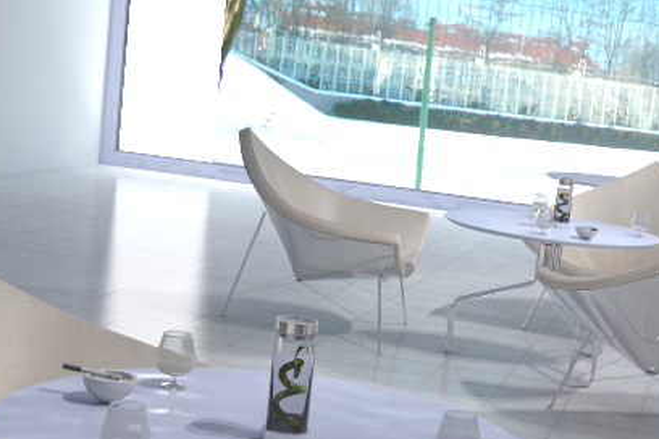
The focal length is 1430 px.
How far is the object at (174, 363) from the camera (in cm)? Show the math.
Endpoints: (177, 330), (172, 389)
True size: about 9.9 cm
Size in pixels = sqrt((177 - 172)^2 + (389 - 330)^2) = 59 px
Depth = focal length * true size / size in pixels = 1430 * 9.9 / 59 = 239.9 cm
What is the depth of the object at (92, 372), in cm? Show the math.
Endpoints: (62, 367), (130, 377)
True size: about 10.7 cm
Size in pixels = sqrt((130 - 62)^2 + (377 - 367)^2) = 69 px
Depth = focal length * true size / size in pixels = 1430 * 10.7 / 69 = 221.8 cm
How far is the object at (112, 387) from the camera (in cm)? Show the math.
Endpoints: (83, 385), (135, 385)
True size: about 8.1 cm
Size in pixels = 135 - 83 = 52 px
Depth = focal length * true size / size in pixels = 1430 * 8.1 / 52 = 222.8 cm
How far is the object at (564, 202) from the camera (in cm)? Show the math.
Endpoints: (566, 175), (560, 224)
True size: about 18.3 cm
Size in pixels = sqrt((566 - 560)^2 + (224 - 175)^2) = 49 px
Depth = focal length * true size / size in pixels = 1430 * 18.3 / 49 = 534.1 cm
